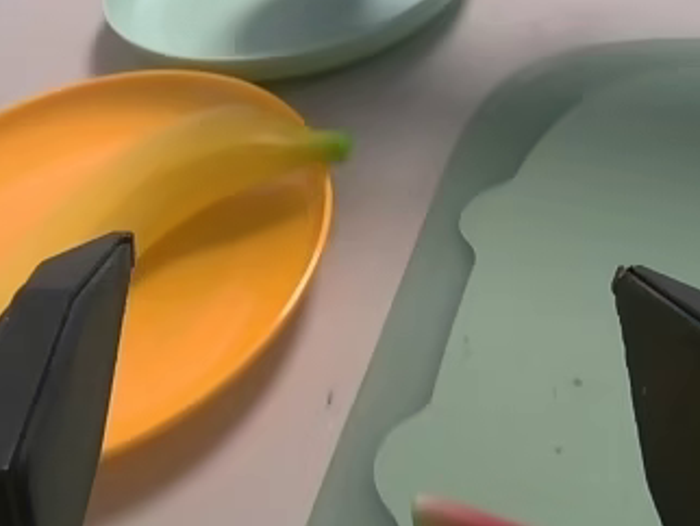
Find out if the surface at 301,403 is farther than 600 mm from the camera
(Y/N)
N

Which would the camera see as farther away: the surface at 251,440 or the surface at 548,70? Use a full sentence.
When the surface at 251,440 and the surface at 548,70 are compared by camera distance, the farther is the surface at 548,70.

Estimate depth: the surface at 696,390. [mm] Use a full sentence.
From where the picture was taken, the surface at 696,390 is about 104 mm away.

depth of the surface at 416,459
[mm] Use a full sentence.
In this image, the depth of the surface at 416,459 is roughly 224 mm.

Between the surface at 416,459 and the surface at 696,390, what's the distance (mm)? Use a full sentence.
The real-world distance between the surface at 416,459 and the surface at 696,390 is approximately 127 mm.

the depth at the surface at 22,392 (mm)? Use a full sentence.
The surface at 22,392 appears at a camera distance of 85 mm.

What distance separates the surface at 461,185 from the camera (mm)? Use a full sentence.
In this image, the depth of the surface at 461,185 is roughly 301 mm.

